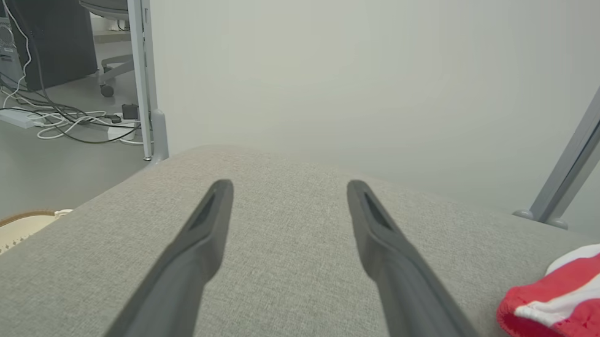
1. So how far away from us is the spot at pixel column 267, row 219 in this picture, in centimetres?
I'd say 31.2 centimetres.
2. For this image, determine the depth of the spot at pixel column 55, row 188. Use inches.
The camera is 39.4 inches from the spot at pixel column 55, row 188.
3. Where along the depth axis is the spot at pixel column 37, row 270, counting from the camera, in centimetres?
23.3 centimetres.
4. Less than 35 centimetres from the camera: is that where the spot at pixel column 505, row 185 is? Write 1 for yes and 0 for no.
0
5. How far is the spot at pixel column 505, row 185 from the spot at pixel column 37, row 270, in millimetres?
It comes to 775 millimetres.
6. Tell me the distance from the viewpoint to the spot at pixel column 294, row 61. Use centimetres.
The depth is 70.1 centimetres.
